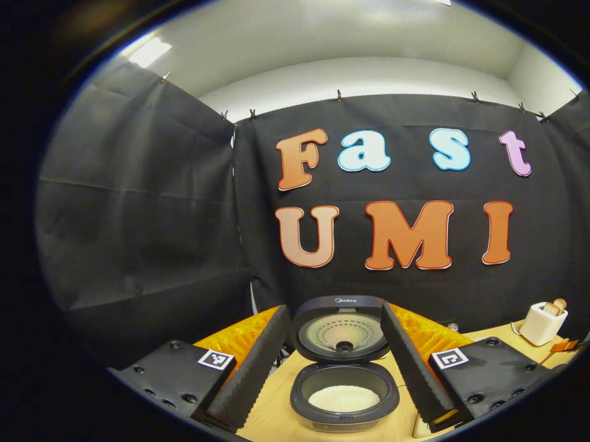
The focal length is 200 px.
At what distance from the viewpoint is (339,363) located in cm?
36.0

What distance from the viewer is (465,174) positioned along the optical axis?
1.902 ft

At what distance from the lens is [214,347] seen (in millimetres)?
88

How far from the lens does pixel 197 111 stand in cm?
80.9

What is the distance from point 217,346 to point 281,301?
1.01 meters

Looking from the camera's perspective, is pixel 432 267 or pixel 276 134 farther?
pixel 276 134

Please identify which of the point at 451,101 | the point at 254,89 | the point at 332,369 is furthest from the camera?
the point at 254,89

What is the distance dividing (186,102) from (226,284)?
103.3 centimetres

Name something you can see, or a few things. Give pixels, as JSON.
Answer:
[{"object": "toaster", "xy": [544, 322]}, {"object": "dark rice cooker", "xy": [343, 394]}]

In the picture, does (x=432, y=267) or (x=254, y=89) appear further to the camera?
(x=254, y=89)

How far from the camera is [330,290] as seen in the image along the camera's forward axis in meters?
0.84

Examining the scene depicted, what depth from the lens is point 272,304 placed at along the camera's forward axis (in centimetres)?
102.2

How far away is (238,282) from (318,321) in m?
0.71

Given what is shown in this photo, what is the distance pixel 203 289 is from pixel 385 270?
2.519ft

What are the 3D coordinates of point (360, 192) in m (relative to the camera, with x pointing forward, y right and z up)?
(0.789, 0.267, 0.137)

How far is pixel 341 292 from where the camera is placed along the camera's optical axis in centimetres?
81.1

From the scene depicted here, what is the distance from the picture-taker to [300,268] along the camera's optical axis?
91.9 cm

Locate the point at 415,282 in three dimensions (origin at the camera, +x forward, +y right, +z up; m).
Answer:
(0.664, 0.474, -0.286)
